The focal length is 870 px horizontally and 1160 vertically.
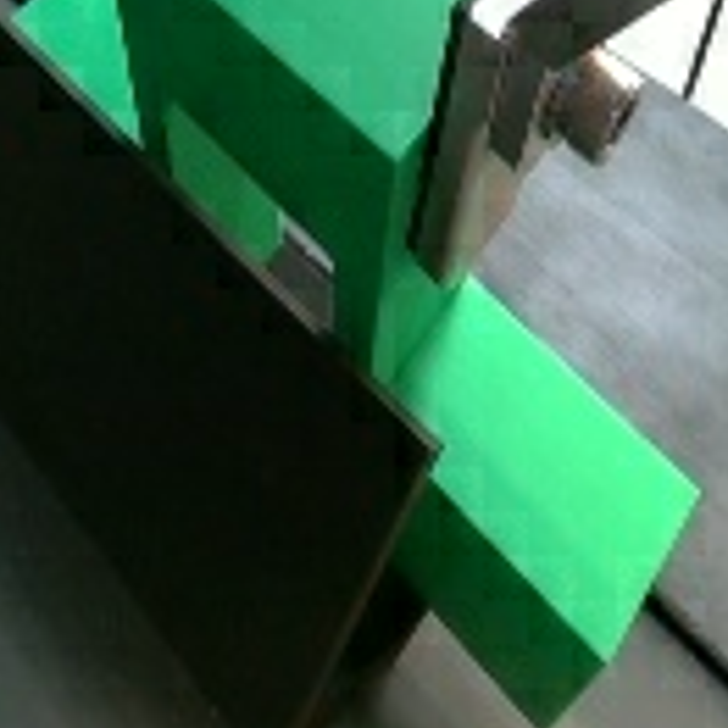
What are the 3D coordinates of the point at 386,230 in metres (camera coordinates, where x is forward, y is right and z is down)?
(0.166, 0.004, -0.019)

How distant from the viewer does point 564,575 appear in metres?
0.21

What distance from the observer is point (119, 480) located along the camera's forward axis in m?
0.15

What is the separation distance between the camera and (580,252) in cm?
41.1

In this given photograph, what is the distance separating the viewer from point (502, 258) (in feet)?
1.33

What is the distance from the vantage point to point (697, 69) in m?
0.53

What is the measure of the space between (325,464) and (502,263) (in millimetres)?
278

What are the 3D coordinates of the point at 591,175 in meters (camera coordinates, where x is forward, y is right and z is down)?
(0.430, 0.108, -0.069)

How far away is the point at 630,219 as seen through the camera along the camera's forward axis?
42.0cm

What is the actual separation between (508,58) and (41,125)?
3.45 inches

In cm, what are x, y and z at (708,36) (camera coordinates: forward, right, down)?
(52.3, 19.9, -14.4)

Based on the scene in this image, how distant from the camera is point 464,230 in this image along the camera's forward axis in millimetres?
165

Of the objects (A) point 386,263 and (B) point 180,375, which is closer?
(B) point 180,375

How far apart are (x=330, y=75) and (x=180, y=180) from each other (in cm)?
3.2

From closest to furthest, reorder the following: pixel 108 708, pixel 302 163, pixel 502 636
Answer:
pixel 108 708 → pixel 302 163 → pixel 502 636

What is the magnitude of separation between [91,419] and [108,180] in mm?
33

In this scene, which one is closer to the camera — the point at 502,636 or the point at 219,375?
the point at 219,375

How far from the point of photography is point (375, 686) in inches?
7.26

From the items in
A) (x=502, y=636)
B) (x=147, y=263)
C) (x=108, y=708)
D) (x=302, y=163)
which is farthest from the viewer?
(x=502, y=636)

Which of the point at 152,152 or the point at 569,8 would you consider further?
the point at 152,152

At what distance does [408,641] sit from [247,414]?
69 mm

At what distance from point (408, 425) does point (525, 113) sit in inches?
1.62

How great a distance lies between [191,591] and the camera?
149 millimetres
